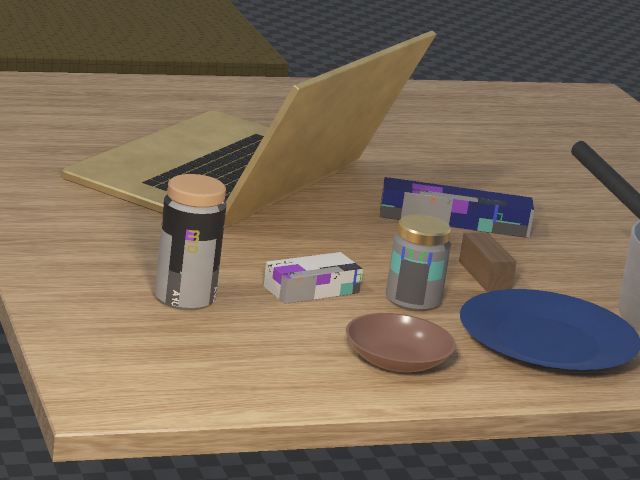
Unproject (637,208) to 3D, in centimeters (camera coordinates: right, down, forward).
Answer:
(37.1, -3.7, 214.5)

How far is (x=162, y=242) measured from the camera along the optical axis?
6.339 feet

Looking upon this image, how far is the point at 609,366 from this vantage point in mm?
1909

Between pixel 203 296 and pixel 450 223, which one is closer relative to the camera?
pixel 203 296

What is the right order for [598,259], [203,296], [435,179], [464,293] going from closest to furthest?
[203,296] → [464,293] → [598,259] → [435,179]

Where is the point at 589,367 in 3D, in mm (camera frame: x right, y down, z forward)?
(280, 132, 1905)

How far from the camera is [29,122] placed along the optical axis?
2423 millimetres

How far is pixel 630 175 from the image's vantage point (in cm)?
253.2

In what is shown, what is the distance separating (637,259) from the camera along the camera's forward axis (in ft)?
6.688

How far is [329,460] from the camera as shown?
11.356ft

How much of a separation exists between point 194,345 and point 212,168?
48.2cm

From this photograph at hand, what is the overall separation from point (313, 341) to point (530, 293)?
28.8 centimetres

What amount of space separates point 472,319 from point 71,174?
0.559 meters

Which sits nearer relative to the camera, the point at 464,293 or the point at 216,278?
the point at 216,278

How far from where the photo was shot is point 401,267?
2.003 meters

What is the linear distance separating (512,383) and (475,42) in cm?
445.4

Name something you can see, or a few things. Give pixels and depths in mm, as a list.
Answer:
- block (487, 261): 2093 mm
- jar (418, 263): 1993 mm

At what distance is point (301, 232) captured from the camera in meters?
2.190
